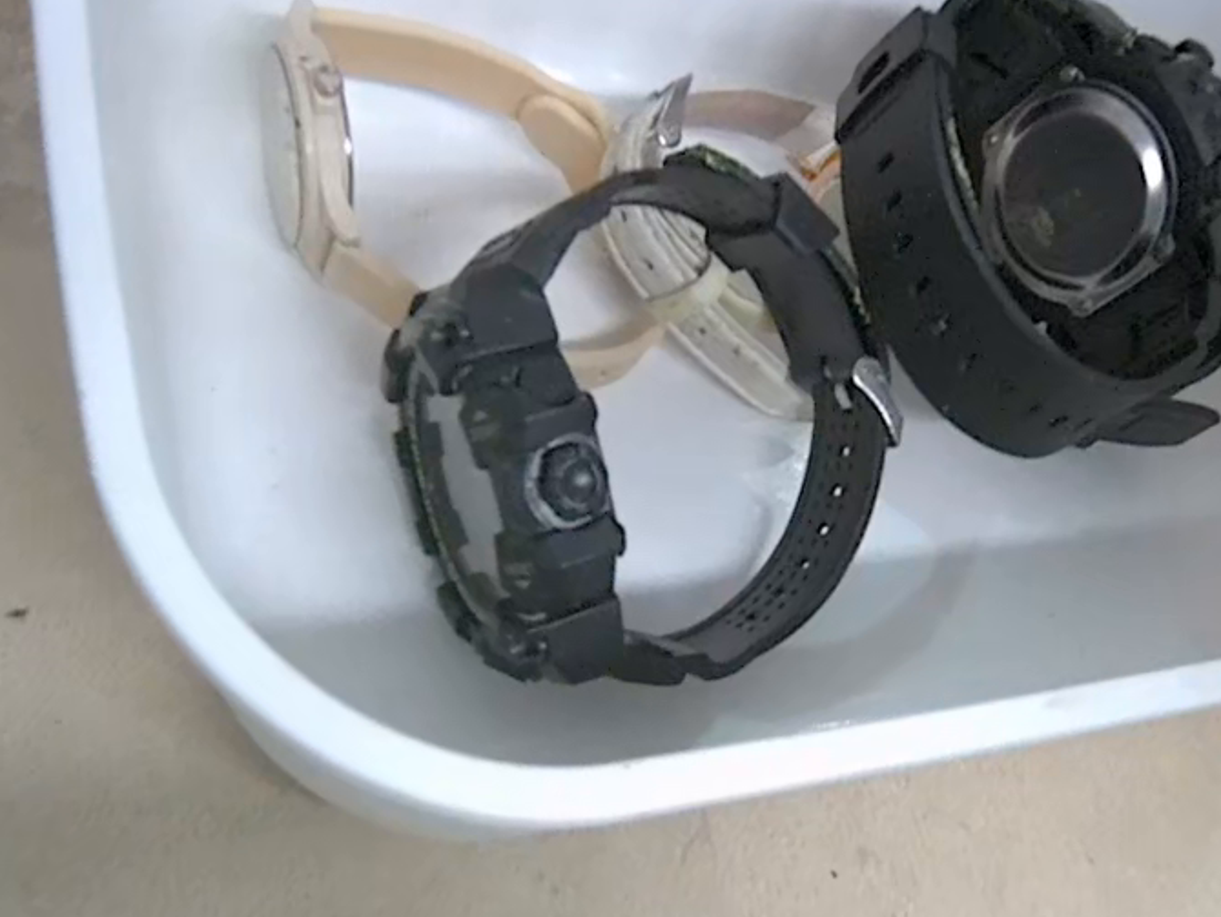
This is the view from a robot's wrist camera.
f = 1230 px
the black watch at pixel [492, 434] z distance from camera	15.8 cm.
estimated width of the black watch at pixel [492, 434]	7.8 cm.
